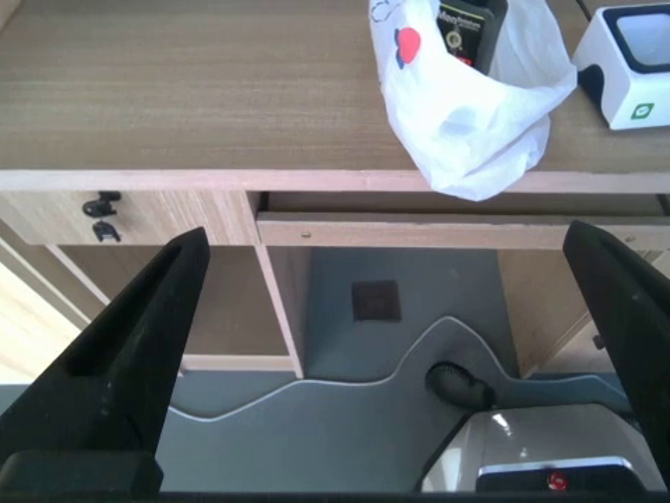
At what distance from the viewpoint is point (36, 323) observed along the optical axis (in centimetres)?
67.6

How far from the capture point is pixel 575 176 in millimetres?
407

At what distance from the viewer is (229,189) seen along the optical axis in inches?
16.90

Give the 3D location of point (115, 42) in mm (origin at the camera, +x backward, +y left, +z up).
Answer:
(-528, 252, 239)

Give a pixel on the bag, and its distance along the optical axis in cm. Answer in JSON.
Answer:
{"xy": [468, 113], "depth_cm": 33.1}

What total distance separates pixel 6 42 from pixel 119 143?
0.784ft

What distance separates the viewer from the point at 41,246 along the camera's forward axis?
1.853 feet

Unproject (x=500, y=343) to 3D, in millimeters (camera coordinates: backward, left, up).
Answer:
(-1033, -378, -209)

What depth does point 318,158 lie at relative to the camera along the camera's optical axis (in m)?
0.422

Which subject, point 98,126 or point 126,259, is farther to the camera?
point 126,259

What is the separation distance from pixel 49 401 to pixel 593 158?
456 millimetres

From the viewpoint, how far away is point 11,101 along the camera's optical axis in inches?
18.59

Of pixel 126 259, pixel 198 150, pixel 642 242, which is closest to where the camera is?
pixel 198 150

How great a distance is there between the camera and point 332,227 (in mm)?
503

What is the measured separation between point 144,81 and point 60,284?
11.94 inches

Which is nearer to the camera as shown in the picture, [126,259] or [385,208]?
[385,208]

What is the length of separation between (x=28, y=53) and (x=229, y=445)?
0.744 m

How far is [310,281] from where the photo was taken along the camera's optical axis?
1119 millimetres
